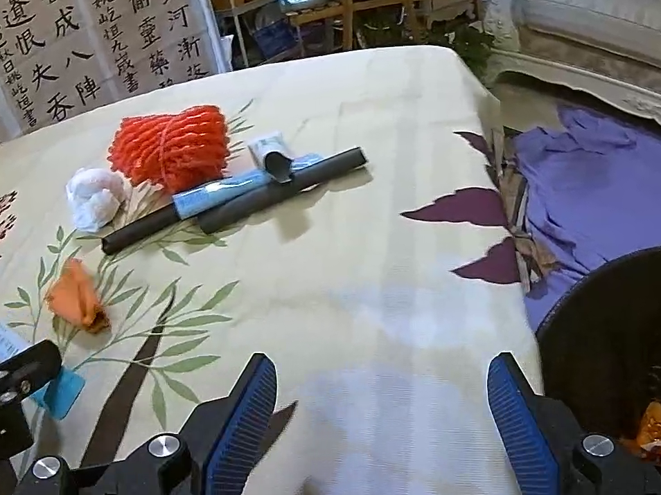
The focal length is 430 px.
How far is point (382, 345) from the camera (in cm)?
15.2
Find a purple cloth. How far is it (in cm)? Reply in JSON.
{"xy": [614, 188], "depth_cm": 112.2}
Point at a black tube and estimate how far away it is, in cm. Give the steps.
Position in the image: (222, 217)
Opposite edges: (199, 226), (362, 153)
Apparent span = sqrt((362 - 199)^2 + (226 - 153)^2) = 179 px
Actual span: about 9.5 cm
Depth = focal length * actual span / apparent span = 430 * 9.5 / 179 = 22.8 cm
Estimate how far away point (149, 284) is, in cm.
19.2
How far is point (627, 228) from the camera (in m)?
1.010
